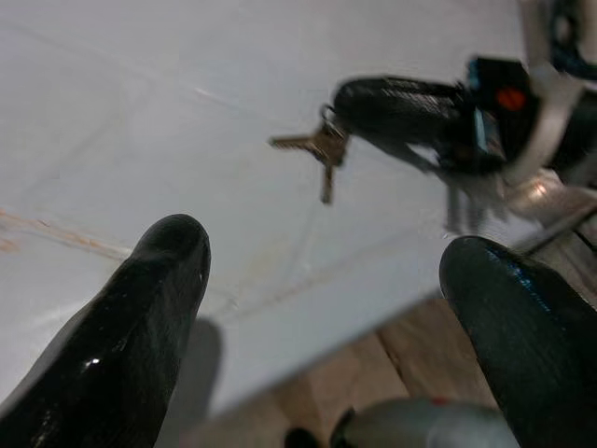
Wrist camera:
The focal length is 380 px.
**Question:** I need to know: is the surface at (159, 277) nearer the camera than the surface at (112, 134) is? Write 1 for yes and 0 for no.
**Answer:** 1

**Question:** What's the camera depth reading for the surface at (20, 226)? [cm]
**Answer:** The depth is 14.1 centimeters.

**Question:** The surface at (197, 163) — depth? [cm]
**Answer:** 18.2 centimeters, roughly.

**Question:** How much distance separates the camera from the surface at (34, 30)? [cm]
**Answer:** 19.9 centimeters, roughly.

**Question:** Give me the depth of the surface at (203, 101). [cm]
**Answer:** 20.7 centimeters or so.

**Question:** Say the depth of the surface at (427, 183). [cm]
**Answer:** The depth is 22.4 centimeters.

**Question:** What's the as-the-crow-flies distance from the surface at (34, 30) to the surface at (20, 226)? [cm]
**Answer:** Around 12.4 centimeters, point to point.

